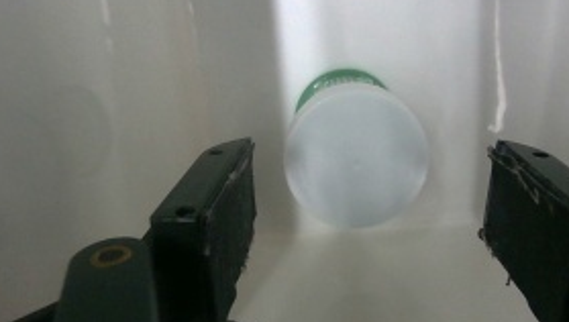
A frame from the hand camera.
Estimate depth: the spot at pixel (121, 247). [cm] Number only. 7.5
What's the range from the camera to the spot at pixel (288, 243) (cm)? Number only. 19.8
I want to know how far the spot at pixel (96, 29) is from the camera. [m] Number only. 0.174
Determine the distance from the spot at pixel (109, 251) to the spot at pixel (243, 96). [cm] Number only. 11.2
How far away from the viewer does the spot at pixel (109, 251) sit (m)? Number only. 0.074
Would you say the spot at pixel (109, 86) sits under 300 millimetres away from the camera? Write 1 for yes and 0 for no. 1
